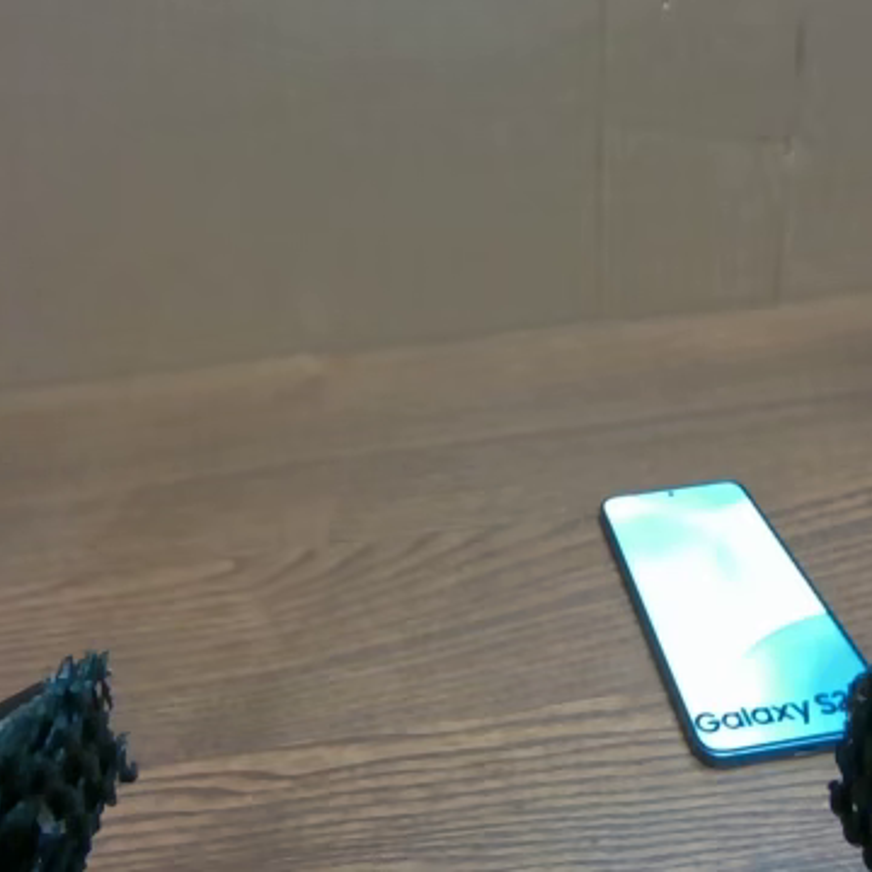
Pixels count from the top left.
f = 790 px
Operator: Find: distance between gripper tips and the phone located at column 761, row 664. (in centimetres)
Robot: 24
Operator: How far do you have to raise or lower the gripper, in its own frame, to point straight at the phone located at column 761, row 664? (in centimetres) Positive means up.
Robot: -14
